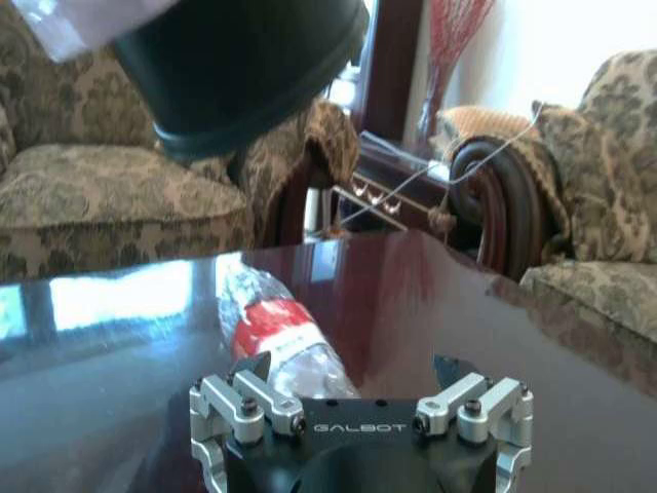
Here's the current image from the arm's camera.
- point (512, 321) z distance from camera (cm): 45.2
- point (249, 199) z-depth (cm): 97.1
- camera distance difference point (244, 236) vs point (25, 346) (cm): 63.3
